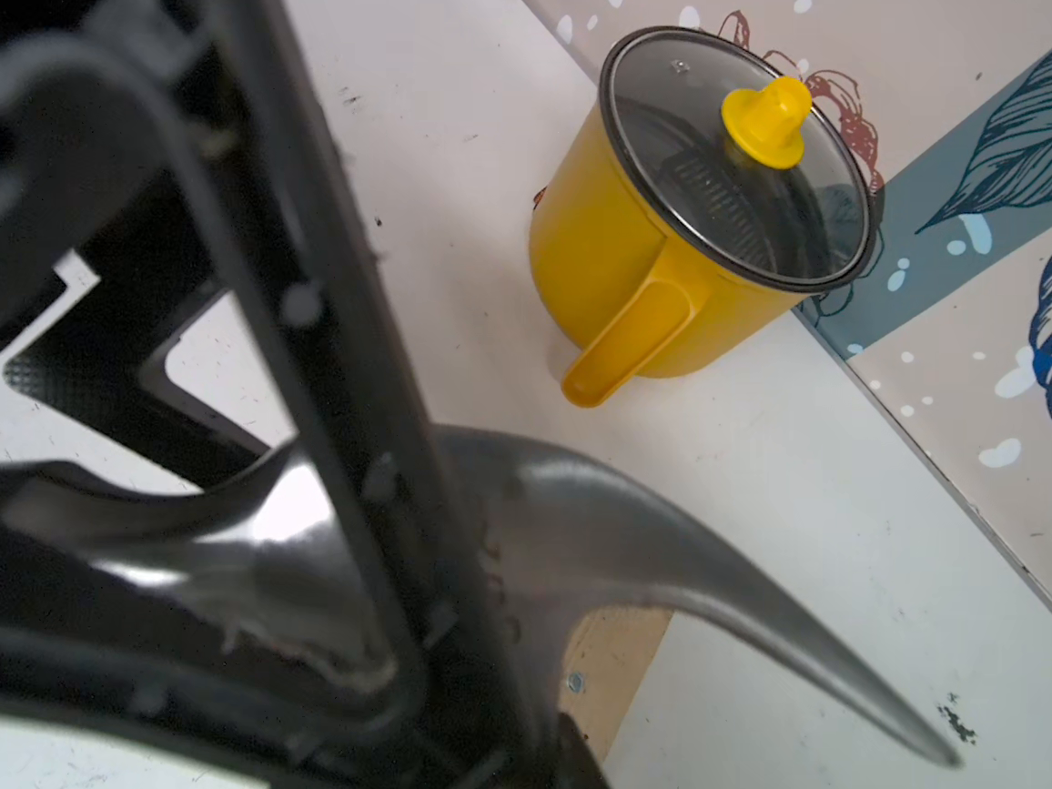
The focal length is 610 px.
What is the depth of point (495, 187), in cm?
44.1
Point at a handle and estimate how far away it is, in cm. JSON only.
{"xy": [672, 296], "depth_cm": 28.8}
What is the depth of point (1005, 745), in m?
0.39
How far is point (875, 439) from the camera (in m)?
0.46
